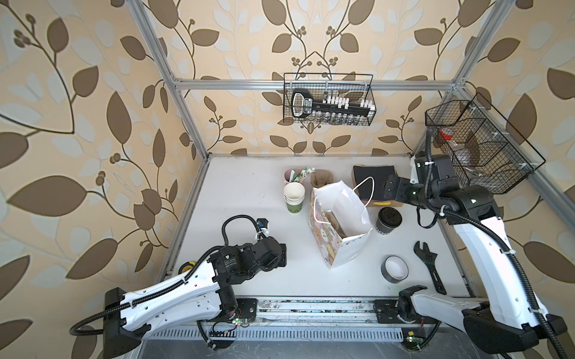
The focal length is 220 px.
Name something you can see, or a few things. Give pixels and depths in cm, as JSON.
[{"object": "white paper gift bag", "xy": [340, 226], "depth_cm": 90.0}, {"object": "pulp cup carrier", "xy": [332, 220], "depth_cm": 91.8}, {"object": "aluminium base rail", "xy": [368, 313], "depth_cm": 76.5}, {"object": "stack of pulp cup carriers", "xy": [320, 177], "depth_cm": 110.3}, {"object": "black adjustable wrench", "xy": [429, 257], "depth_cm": 85.7}, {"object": "plastic bottle red cap", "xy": [459, 148], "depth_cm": 70.4}]
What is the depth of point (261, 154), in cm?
126.2
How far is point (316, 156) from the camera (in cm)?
125.7
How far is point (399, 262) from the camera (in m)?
0.827
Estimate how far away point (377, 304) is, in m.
0.763
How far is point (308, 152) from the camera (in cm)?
125.5
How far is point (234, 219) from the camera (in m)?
0.707
